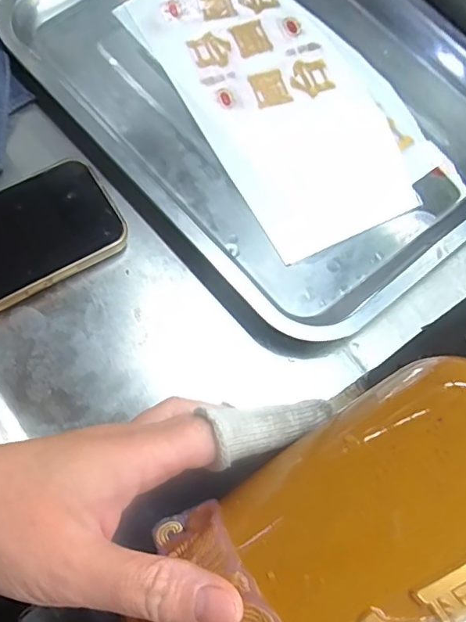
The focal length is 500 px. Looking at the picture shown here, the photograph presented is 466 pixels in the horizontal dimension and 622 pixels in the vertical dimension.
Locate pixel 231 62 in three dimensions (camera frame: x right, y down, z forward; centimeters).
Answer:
(-0.7, -17.9, 43.0)

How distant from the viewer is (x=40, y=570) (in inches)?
5.59

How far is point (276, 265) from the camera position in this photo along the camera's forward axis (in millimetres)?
356

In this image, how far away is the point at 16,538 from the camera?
14.5cm

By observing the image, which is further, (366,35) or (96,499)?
(366,35)

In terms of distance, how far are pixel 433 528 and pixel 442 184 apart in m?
0.305

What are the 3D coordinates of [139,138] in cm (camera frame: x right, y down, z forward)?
(-7.0, -11.7, 38.4)

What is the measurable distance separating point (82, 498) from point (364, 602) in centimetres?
9.9

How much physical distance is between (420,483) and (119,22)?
415 mm

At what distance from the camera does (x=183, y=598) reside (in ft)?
0.468

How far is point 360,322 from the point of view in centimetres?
32.5

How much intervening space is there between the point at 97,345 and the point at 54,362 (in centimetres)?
3.0

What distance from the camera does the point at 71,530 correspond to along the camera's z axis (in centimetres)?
15.1

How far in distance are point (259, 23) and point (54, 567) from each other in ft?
1.408

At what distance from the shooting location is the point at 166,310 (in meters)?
0.334

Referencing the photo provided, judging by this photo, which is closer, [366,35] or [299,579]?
[299,579]

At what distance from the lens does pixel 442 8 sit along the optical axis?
0.458 m

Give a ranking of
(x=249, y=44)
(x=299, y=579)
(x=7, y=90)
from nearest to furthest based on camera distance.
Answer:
(x=299, y=579) → (x=7, y=90) → (x=249, y=44)

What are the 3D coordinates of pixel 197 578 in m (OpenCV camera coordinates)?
(-0.011, 0.087, 0.147)

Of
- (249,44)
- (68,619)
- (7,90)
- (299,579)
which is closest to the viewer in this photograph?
(299,579)

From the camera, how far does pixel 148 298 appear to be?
1.092 feet

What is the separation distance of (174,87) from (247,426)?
311 millimetres
